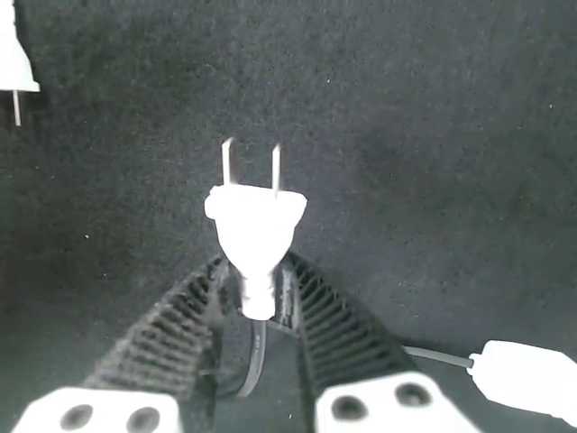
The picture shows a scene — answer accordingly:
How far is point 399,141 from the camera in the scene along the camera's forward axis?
0.625 ft

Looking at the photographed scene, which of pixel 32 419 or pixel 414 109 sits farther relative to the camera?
pixel 414 109

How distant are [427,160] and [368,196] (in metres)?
0.032

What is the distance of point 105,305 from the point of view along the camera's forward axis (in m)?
0.205

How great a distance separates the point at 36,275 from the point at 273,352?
124mm

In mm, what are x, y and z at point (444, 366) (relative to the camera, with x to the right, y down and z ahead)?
(86, 84, 220)

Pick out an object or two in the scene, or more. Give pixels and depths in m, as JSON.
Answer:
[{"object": "white two-prong plug", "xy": [255, 226], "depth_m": 0.107}]

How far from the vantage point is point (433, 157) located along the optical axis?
0.632ft

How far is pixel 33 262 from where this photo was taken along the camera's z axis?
0.199 m

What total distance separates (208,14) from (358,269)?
0.445 ft

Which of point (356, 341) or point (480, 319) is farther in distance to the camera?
point (480, 319)

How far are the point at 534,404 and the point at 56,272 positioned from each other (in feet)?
0.860

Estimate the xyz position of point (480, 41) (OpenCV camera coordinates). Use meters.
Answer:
(0.087, -0.074, 0.181)

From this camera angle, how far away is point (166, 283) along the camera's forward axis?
0.669 ft

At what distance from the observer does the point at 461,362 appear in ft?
0.721

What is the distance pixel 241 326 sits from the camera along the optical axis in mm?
211

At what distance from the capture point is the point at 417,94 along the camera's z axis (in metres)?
0.185
